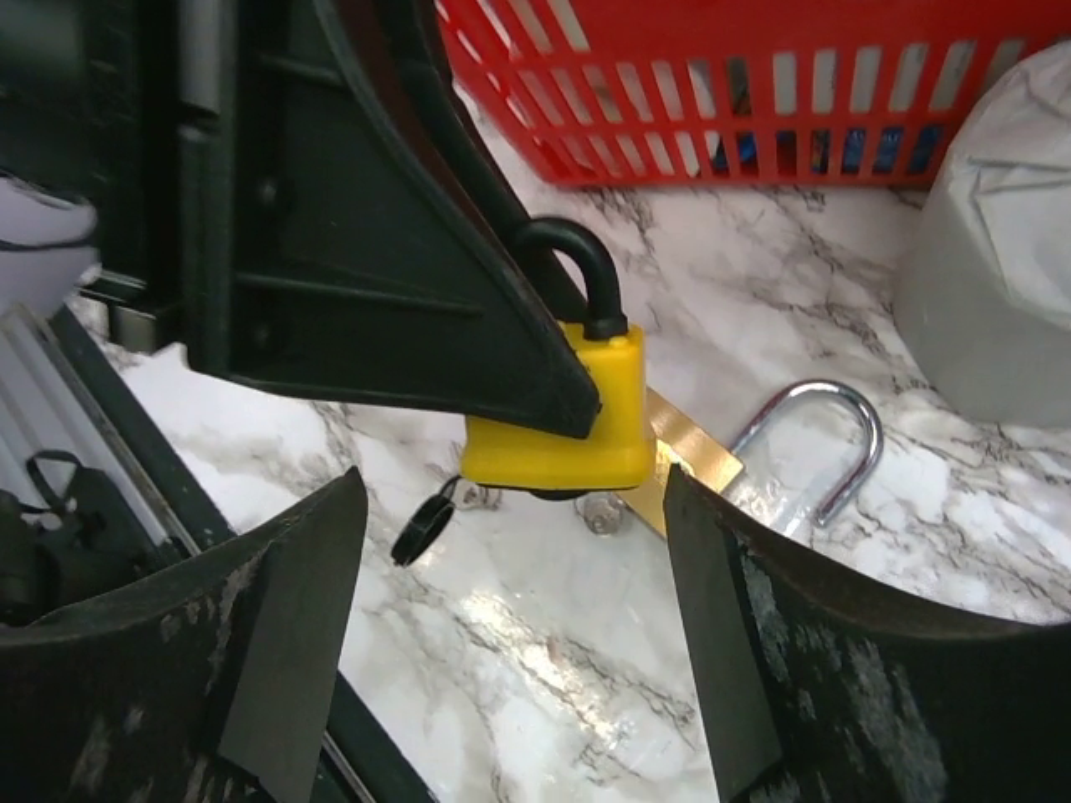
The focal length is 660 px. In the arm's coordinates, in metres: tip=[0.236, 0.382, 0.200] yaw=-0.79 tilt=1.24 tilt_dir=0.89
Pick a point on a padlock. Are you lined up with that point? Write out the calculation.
Padlock: pixel (504, 455)
Going straight down, the gripper lands at: (530, 502)
Offset right in the image ~ -0.005 m
Offset up in the image ~ 0.011 m
Image right, in the arm's axes = (cos(yaw), sin(yaw)) = (cos(-0.79), sin(-0.79)) = (0.704, -0.710)
Image up, in the arm's axes = (-sin(yaw), cos(yaw)) = (0.710, 0.704)
Move = offset right * image right + offset up * image up = -0.005 * (0.704, -0.710) + 0.011 * (0.710, 0.704) = (0.004, 0.011) m
New position = tip + move = (0.236, 0.382) + (0.004, 0.011) = (0.240, 0.393) m
Distance to move = sqrt(0.004**2 + 0.011**2) = 0.012 m
Lined up (within 0.02 m)? 0.012 < 0.02, so yes
